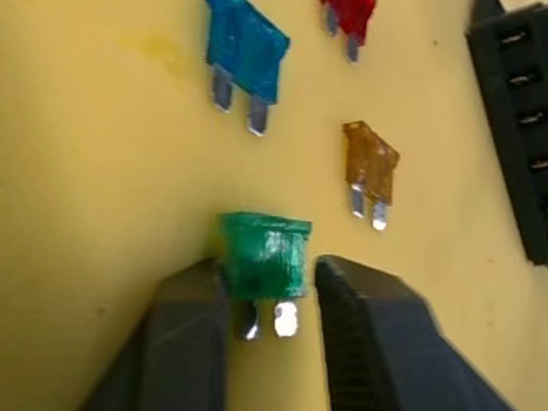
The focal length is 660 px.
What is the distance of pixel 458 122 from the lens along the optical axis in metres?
0.209

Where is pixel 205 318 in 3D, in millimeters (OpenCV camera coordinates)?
(-8, 13, 74)

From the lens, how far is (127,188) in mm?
81

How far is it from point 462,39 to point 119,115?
17.8 cm

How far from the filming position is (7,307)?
0.063 metres

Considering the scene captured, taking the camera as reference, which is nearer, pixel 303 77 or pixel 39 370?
pixel 39 370

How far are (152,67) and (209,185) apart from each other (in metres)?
0.019

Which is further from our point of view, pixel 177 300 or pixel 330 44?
pixel 330 44

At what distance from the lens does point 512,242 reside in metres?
0.236

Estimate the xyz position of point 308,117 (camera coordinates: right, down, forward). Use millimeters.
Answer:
(6, -16, 126)

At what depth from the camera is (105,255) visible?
76 mm

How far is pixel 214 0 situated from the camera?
103mm

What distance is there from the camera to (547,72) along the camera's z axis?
9.19 inches

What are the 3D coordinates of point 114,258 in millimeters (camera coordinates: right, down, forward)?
(-19, 7, 77)

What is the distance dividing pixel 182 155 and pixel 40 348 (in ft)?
0.119

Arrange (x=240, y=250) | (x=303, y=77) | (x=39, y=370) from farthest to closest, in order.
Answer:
(x=303, y=77) → (x=240, y=250) → (x=39, y=370)

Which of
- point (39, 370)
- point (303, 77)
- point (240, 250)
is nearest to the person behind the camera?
point (39, 370)

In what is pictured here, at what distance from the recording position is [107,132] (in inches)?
3.17

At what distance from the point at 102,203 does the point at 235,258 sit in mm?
24

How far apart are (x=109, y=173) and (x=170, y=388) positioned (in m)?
0.029

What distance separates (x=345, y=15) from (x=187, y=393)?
104mm

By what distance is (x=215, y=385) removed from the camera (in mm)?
65

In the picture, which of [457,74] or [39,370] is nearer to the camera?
[39,370]
